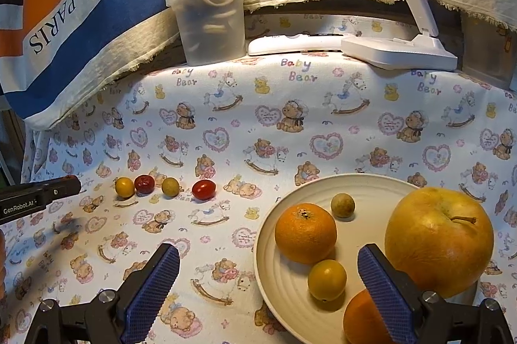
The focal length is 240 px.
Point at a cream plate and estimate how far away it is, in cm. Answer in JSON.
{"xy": [300, 318], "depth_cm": 14.7}
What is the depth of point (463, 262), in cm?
10.2
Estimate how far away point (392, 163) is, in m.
0.25
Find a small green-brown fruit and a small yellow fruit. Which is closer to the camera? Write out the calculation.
Small green-brown fruit: pixel (343, 205), depth ≈ 22.4 cm
Small yellow fruit: pixel (327, 279), depth ≈ 15.2 cm
Compare the depths: 15.2 < 22.4
Answer: small yellow fruit
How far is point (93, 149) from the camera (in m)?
0.35
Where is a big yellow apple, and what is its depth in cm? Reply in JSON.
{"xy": [438, 242], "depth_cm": 11.3}
